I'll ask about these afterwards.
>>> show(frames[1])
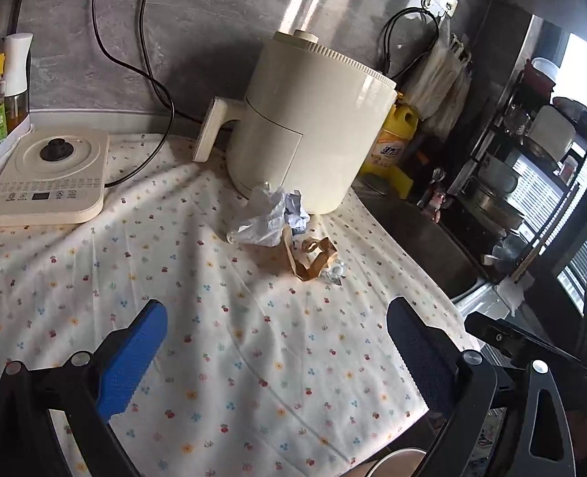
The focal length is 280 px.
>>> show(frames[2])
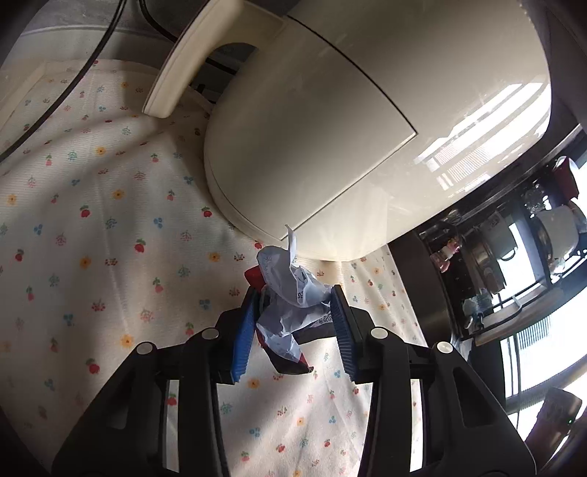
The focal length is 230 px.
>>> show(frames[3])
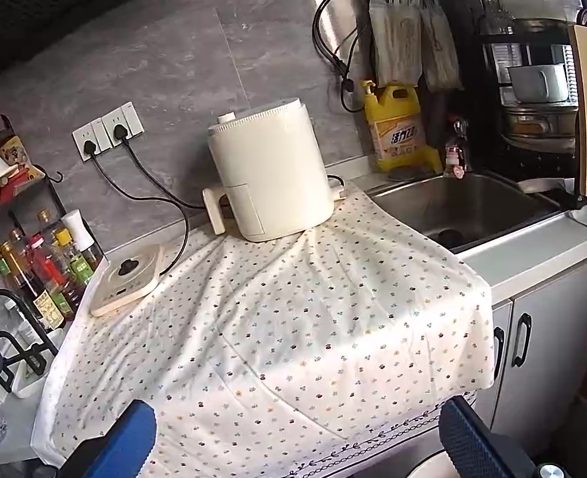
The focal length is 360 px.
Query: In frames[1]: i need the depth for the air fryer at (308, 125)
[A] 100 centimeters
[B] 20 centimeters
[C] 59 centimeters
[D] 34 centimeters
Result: [D] 34 centimeters
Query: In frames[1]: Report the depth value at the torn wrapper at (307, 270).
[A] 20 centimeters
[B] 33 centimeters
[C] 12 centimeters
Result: [B] 33 centimeters
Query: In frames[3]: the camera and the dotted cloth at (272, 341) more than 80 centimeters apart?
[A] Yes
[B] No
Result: [B] No
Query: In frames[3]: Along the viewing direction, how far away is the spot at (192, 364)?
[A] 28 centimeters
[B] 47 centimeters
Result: [B] 47 centimeters
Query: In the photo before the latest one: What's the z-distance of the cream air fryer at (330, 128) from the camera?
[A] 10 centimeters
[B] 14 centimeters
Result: [A] 10 centimeters
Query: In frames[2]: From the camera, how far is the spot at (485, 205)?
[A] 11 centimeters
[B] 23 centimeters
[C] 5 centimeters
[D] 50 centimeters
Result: [D] 50 centimeters
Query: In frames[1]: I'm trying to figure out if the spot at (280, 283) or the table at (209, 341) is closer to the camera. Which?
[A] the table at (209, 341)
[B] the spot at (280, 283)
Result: [A] the table at (209, 341)
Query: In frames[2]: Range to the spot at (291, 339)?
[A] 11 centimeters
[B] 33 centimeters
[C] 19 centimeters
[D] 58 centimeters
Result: [A] 11 centimeters
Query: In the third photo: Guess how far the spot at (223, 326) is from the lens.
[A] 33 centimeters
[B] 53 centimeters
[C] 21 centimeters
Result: [B] 53 centimeters
